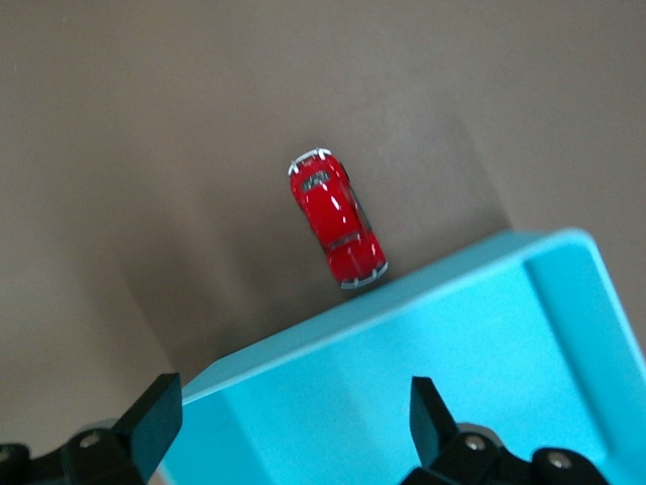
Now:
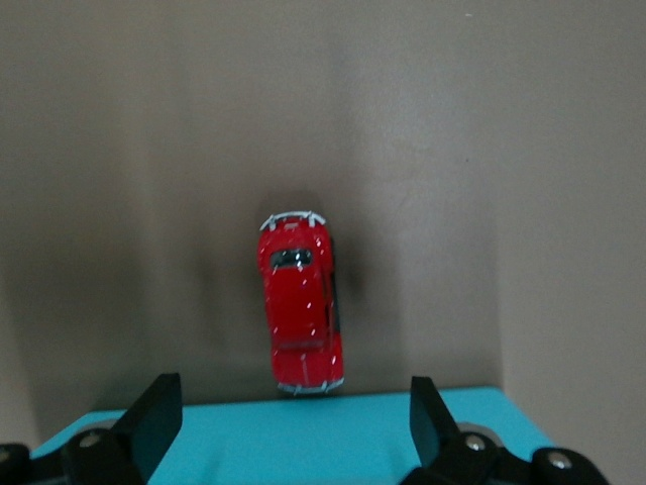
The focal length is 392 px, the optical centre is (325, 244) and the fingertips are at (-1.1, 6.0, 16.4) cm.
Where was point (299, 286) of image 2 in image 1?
[328, 200]
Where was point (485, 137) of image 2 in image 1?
[423, 48]
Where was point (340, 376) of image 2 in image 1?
[383, 260]
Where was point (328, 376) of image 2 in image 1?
[374, 263]
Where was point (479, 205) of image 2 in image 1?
[439, 97]
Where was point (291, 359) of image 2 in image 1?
[341, 256]
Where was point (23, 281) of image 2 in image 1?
[141, 285]
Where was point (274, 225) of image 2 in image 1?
[296, 167]
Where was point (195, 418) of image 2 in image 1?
[286, 341]
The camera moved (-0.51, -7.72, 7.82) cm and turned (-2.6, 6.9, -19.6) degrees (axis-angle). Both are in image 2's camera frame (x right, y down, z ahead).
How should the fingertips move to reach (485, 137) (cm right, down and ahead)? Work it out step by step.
Match in image 1: (423, 48)
Lens distortion: small
With the camera's turn undone = (423, 48) rotated by (2.6, -6.9, 19.6) degrees = (438, 69)
Parallax in y = 69 - 137 = -68 px
Pixels from centre = 69 - 244 = -175 px
Depth = (focal length * move down - pixels from centre * move ahead) / parallax = (392 * (-7.72) - (-175) * 7.82) / (-68) = (-3026.24 - (-1368.5)) / (-68) = -1657.74 / (-68) = 24.4 cm
Right of the camera = (x - centre x) * depth / focal length = (485 - 325) * 24.4 / 392 = 10.0 cm
Down from the camera = (y - centre y) * depth / focal length = (137 - 244) * 24.4 / 392 = -6.7 cm
From the fingertips = (right, down, depth) - fingertips = (10.0, -6.7, 24.4) - (-1.1, 6.0, 16.4) = (11.1, -12.7, 8.0) cm
Between the fingers? no
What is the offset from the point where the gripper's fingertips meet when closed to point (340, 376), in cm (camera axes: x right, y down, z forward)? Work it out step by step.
Match in image 1: (383, 260)
Lens distortion: small
With the camera's turn undone = (383, 260) rotated by (2.6, -6.9, 19.6) degrees = (331, 253)
Parallax in y = 253 - 376 = -123 px
Pixels from centre = 253 - 244 = 9 px
Depth = (focal length * move down - pixels from centre * move ahead) / parallax = (392 * (-7.72) - 9 * 7.82) / (-123) = (-3026.24 - 70.38) / (-123) = -3096.62 / (-123) = 25.2 cm
Right of the camera = (x - centre x) * depth / focal length = (340 - 325) * 25.2 / 392 = 1.0 cm
Down from the camera = (y - centre y) * depth / focal length = (376 - 244) * 25.2 / 392 = 8.5 cm
From the fingertips = (right, down, depth) - fingertips = (1.0, 8.5, 25.2) - (-1.1, 6.0, 16.4) = (2.1, 2.5, 8.8) cm
Between the fingers? no
